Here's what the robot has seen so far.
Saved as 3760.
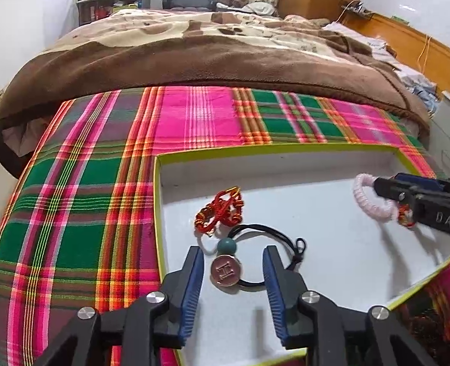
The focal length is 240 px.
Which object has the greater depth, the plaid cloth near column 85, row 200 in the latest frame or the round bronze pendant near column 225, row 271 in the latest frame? plaid cloth
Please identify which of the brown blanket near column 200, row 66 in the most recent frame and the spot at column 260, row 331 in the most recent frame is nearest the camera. spot at column 260, row 331 in the most recent frame
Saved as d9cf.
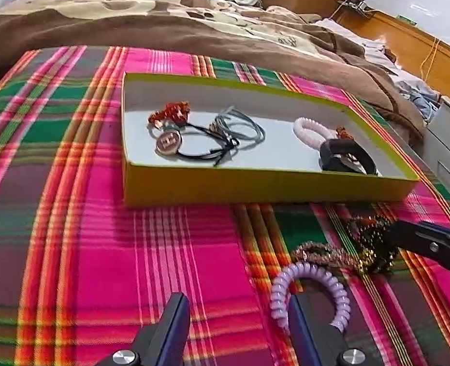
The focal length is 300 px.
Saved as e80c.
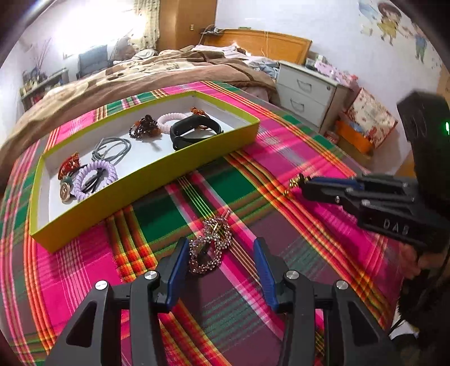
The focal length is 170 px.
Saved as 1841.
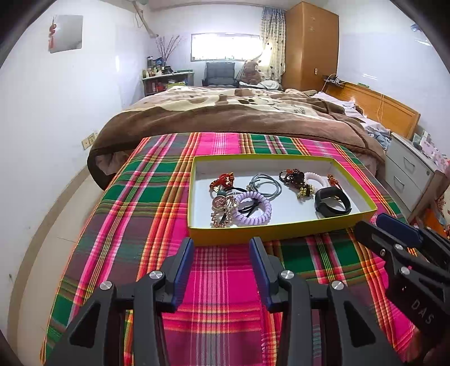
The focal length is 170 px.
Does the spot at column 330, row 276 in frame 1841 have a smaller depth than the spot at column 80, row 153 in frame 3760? Yes
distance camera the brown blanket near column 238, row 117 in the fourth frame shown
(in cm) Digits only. 74.4
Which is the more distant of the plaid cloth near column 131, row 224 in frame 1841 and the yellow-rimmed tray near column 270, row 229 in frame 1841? plaid cloth
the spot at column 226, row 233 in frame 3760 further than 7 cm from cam Yes
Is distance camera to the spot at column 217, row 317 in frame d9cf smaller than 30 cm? Yes
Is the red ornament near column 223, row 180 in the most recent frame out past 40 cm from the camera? No
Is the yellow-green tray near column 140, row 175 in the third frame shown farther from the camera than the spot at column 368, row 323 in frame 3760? Yes
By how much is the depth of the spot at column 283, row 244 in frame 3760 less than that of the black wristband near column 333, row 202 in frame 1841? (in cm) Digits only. 7.8
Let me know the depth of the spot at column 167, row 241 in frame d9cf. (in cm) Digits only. 16.8
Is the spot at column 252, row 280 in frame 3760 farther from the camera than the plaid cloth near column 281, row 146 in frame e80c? No
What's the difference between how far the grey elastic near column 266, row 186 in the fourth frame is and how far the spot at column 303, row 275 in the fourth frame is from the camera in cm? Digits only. 11.2
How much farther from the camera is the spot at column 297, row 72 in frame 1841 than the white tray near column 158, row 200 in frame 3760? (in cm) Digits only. 157.0
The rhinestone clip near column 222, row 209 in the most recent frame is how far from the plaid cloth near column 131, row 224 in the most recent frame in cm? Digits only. 12.4
